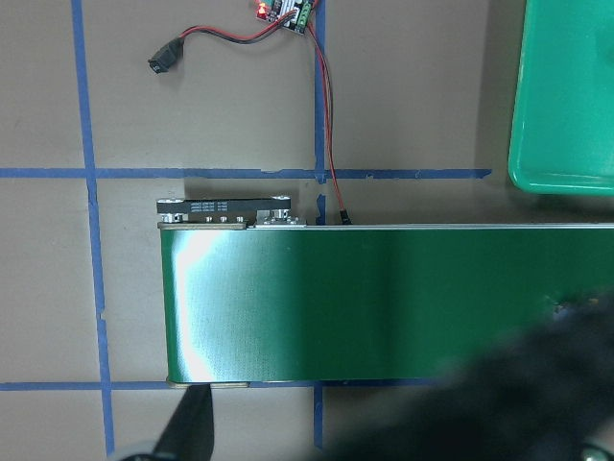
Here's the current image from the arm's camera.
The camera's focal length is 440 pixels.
> Could you estimate how far the point at (47, 439) is from the camera (cm)? Reply in plain English.
It's about 51.2 centimetres away.
> Is the point at (505, 136) or is the point at (476, 446) the farther one from the camera? Reply in plain English.
Farther: the point at (505, 136)
> what depth is the point at (269, 263) at
I need it in cm. Reply in plain English.
It's roughly 41.4 centimetres from the lens.
> How far off is the point at (535, 307) from whoever took this picture (cm)? Reply in plain English.
Roughly 43.3 centimetres from the viewpoint.
> What distance is the point at (156, 76) from the camera at (cm)? Reply in plain English.
45.1 centimetres from the camera.
> I'm checking: the point at (406, 209) further than 72 centimetres from the camera?
No.
> What's the 3D distance the point at (535, 307) to the point at (406, 209) (cm)? Reply in plain English.
Close to 15.9 centimetres.
> What is the Euclidean distance between the point at (156, 76) and the point at (476, 446) (cm)? Reply in plain English.
Looks like 42.6 centimetres.
